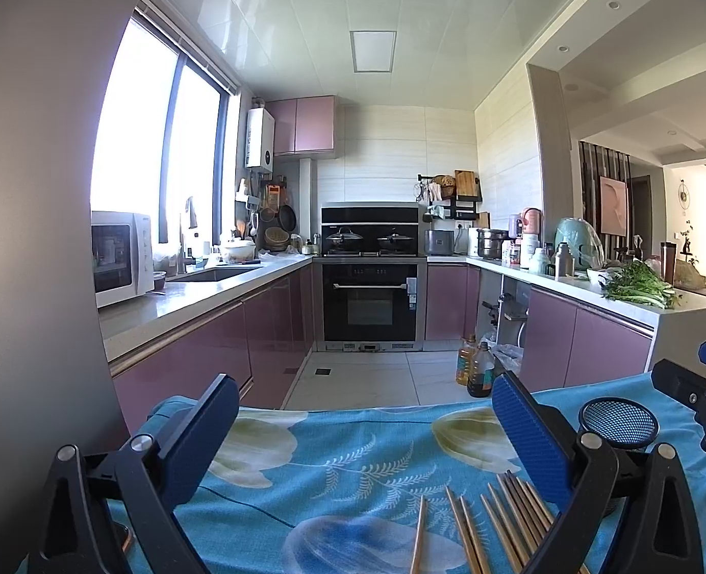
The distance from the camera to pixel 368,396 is 1.89m.
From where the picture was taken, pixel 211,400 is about 0.09m away.
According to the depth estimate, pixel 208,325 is 0.85m from the camera.
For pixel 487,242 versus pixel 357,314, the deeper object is pixel 357,314.
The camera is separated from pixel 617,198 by 2.80m.
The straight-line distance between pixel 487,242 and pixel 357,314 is 1.18m.
